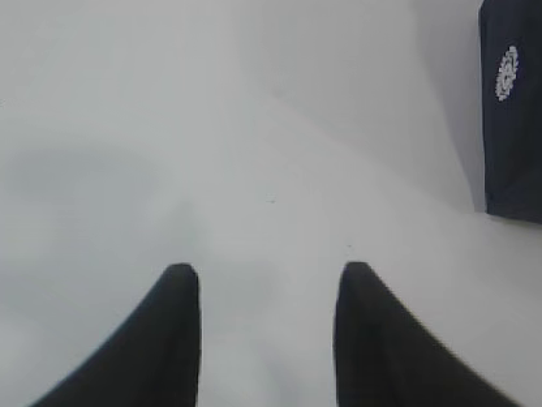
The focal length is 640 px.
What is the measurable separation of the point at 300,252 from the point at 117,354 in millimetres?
319

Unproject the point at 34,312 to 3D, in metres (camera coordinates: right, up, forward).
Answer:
(-0.138, -0.063, 0.382)

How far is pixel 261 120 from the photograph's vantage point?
0.46 metres

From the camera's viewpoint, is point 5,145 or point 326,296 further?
point 5,145

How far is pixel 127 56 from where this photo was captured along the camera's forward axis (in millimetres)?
498

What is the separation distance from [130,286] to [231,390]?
0.09m

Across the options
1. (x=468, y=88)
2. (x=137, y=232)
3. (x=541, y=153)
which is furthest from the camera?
(x=468, y=88)

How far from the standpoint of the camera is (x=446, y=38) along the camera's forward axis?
0.51 metres

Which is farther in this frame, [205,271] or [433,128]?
[433,128]

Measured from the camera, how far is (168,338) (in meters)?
0.09

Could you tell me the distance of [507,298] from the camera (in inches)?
15.38

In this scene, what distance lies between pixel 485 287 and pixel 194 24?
0.988 feet

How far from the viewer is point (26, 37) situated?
51.0 centimetres

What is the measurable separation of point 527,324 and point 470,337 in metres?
0.03

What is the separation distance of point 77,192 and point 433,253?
23.4 centimetres

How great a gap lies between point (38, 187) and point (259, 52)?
19.6 centimetres

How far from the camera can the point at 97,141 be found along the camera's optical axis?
450 mm

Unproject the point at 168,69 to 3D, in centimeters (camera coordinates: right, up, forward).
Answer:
(-8.0, 10.4, 48.9)

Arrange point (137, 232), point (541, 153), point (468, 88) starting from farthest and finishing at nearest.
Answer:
point (468, 88), point (137, 232), point (541, 153)

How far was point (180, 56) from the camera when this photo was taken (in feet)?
1.63

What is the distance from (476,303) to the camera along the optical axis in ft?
1.27

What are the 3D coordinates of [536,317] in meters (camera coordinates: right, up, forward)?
(0.153, -0.065, 0.385)
